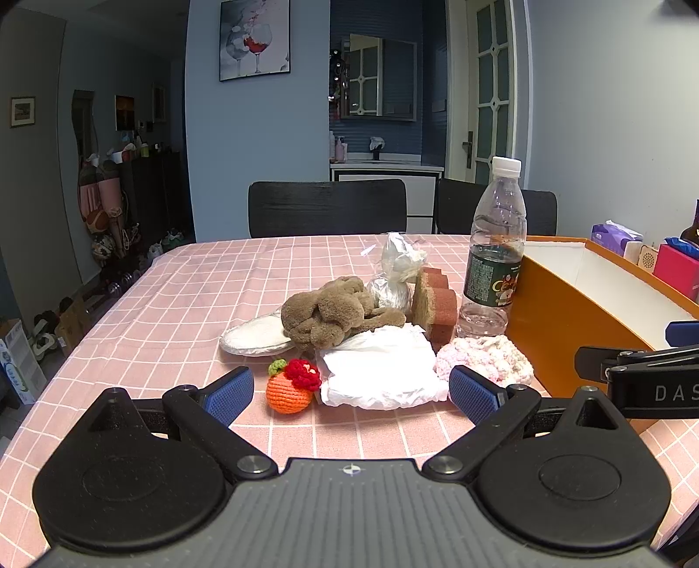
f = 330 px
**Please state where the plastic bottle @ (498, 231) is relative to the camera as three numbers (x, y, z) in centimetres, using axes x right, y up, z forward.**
(14.8, 5.9, 30.4)

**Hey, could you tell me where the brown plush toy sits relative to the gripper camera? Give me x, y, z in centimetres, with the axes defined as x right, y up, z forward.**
(-2.6, -2.4, 28.1)

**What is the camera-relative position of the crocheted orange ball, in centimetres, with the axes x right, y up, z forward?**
(-5.4, -9.1, 26.0)

